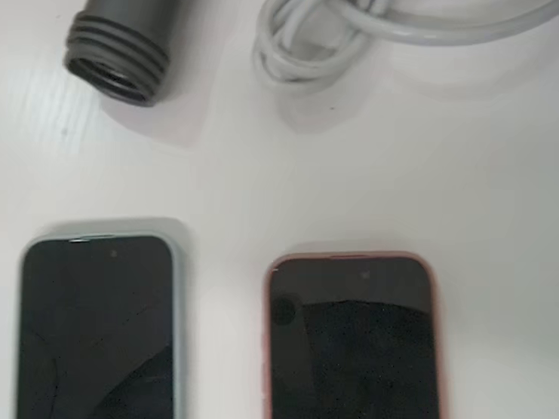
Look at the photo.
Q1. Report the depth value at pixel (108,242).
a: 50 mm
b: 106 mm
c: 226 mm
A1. c

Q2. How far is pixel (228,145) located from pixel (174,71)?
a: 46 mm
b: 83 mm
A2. a

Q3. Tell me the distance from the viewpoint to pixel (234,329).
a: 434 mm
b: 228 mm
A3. b

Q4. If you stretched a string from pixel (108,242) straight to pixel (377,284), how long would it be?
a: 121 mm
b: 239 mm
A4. a

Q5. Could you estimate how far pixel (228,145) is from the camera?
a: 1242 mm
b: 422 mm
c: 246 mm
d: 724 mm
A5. c

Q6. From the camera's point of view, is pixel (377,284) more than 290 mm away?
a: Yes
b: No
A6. b

